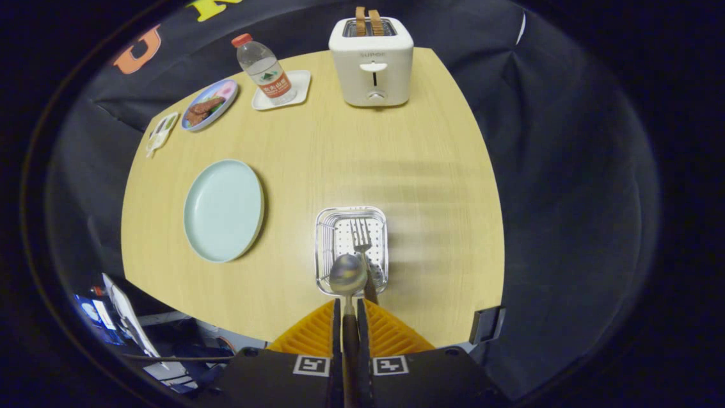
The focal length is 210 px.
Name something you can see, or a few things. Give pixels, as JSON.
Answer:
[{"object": "wire cutlery holder", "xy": [327, 246]}, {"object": "spoon", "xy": [348, 277]}]

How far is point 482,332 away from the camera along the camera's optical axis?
22.0 cm

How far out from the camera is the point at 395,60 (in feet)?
0.713

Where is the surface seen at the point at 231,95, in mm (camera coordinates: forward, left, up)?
(374, 331, 329)

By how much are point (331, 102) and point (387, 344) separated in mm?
440

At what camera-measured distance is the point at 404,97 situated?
0.315 metres

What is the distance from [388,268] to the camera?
0.928 ft

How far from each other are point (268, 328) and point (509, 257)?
1.689ft

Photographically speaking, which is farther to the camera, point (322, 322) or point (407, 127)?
point (407, 127)

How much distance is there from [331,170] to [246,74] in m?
0.521

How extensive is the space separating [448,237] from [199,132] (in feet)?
2.090

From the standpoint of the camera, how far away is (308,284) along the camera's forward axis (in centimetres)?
28.8

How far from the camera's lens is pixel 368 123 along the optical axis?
352mm

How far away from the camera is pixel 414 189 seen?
31.4 centimetres

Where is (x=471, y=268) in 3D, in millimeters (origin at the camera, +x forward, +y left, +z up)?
(273, -172, -112)

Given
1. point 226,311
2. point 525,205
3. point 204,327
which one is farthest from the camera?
point 204,327

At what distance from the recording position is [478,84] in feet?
1.908

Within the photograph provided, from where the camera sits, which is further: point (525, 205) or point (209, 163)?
point (525, 205)
